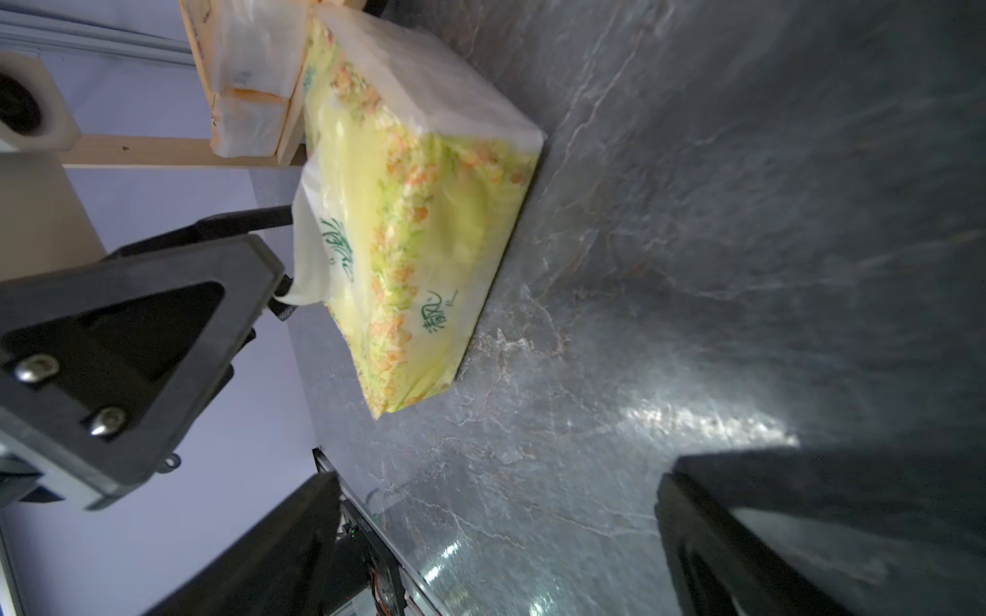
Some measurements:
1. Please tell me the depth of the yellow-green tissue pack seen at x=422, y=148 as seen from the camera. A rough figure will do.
3 inches
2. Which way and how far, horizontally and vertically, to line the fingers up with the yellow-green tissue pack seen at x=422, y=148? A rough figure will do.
1 inch to the left, then 3 inches up
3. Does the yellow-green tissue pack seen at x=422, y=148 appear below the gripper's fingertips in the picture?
no
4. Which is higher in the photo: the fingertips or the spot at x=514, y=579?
the fingertips
